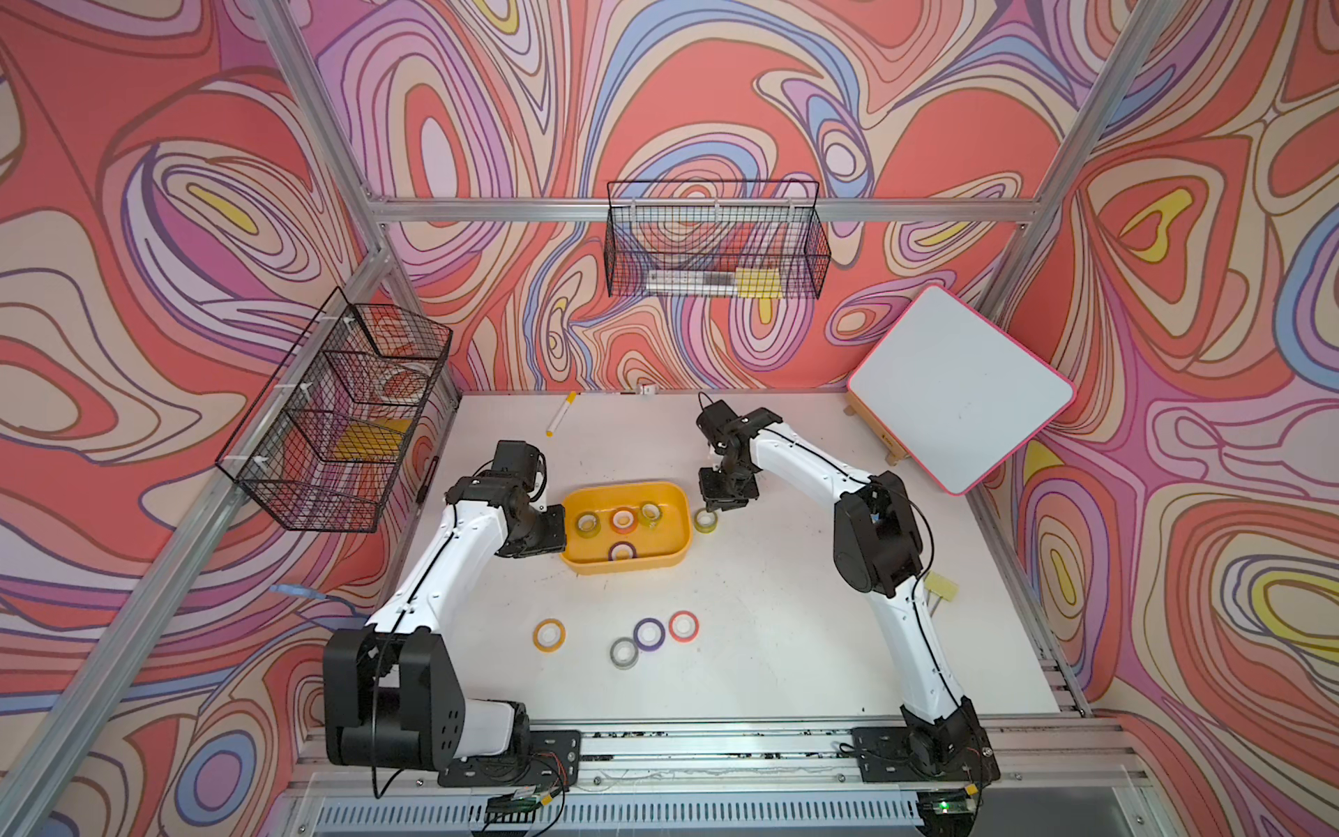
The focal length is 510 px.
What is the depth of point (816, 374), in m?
1.23
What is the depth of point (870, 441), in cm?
113.1
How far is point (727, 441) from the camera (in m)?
0.77
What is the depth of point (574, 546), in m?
0.97
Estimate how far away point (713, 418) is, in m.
0.84
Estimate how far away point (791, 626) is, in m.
0.87
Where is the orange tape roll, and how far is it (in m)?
(549, 635), 0.868 m
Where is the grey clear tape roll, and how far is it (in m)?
(623, 652), 0.845 m
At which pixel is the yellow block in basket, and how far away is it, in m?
(364, 441), 0.730 m
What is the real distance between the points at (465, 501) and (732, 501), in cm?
46.6
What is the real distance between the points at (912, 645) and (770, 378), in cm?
73.7
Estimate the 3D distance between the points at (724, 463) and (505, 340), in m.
0.61
